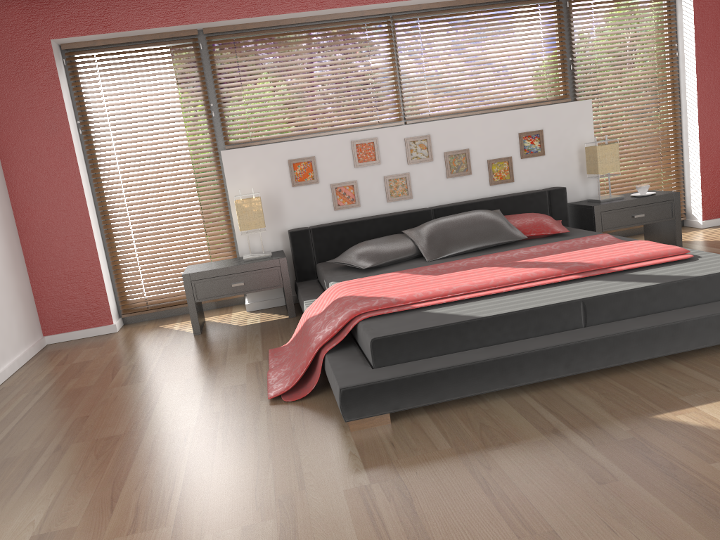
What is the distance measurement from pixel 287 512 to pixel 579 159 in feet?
13.1

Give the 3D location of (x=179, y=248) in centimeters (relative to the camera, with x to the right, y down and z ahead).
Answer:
(-139, -17, 481)

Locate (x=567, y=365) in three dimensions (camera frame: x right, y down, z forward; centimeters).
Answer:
(83, 38, 248)

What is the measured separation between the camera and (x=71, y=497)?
2201 mm

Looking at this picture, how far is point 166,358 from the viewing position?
3.77 meters

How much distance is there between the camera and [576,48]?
17.0 feet

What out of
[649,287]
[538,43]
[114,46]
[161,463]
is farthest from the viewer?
[538,43]

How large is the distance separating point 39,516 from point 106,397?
3.75 ft

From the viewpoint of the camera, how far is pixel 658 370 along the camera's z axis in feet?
8.39

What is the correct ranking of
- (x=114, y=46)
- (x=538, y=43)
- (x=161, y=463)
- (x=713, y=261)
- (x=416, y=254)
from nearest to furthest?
(x=161, y=463) → (x=713, y=261) → (x=416, y=254) → (x=114, y=46) → (x=538, y=43)

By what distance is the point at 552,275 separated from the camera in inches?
117

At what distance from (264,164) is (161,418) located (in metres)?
2.27

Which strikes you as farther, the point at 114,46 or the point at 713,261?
the point at 114,46

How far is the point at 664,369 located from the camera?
2557mm

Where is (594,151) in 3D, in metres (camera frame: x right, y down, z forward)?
(1.77, -0.89, 4.70)

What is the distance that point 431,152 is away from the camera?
474cm

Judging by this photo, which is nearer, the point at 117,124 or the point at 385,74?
the point at 117,124

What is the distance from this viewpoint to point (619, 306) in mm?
2659

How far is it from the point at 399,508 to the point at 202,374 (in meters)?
1.81

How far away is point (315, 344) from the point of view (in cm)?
285

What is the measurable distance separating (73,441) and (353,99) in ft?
10.5

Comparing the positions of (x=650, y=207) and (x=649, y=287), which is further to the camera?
(x=650, y=207)

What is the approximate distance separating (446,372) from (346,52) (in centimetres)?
319
